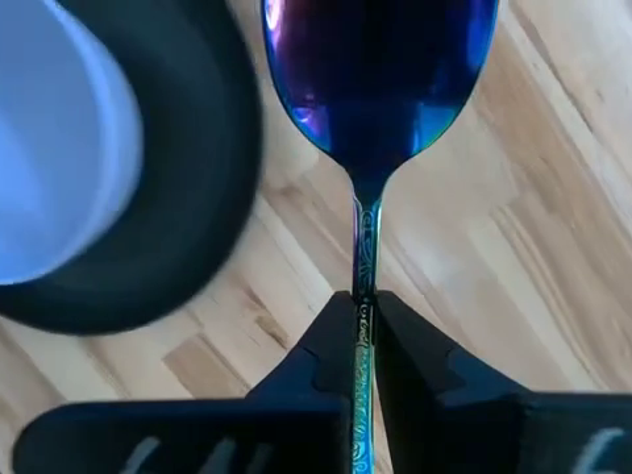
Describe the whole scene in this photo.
A dark gripper holds a shiny, rainbow-tinted utensil by its patterned handle above a light wooden surface. To the left, a pale round container sits over a dark round plate or dish. The wood below has a pattern of diagonal strips in light and darker tones.
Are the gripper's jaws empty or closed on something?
They are closed on the handle of a utensil.
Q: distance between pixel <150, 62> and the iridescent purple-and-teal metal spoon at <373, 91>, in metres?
0.208
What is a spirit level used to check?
It is used to check whether a surface is perfectly horizontal or vertical.
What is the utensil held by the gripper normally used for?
Eating or stirring food
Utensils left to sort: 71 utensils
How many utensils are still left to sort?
71 utensils
